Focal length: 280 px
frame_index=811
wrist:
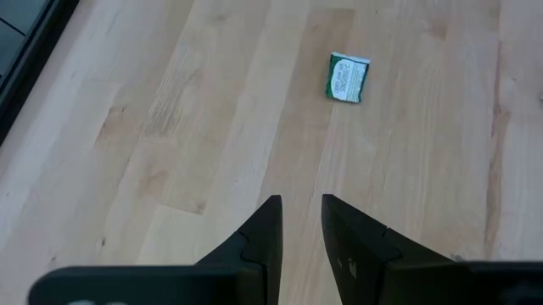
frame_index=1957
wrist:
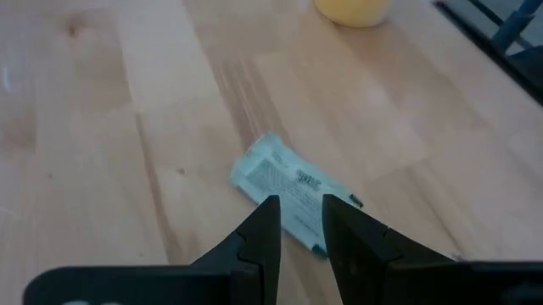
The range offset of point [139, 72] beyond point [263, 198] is 1.4 in.
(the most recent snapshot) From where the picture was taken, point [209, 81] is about 6.3 in away.
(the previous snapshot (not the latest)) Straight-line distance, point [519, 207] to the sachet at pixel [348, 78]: 7.0 in.
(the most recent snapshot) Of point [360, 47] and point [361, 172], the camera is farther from point [360, 47].
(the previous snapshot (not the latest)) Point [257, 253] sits 2.5 in from the camera.
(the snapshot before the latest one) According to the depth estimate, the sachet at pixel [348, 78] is 10.6 in from the camera.
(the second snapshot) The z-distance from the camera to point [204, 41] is 6.9 in.
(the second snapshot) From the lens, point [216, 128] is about 5.7 in away.
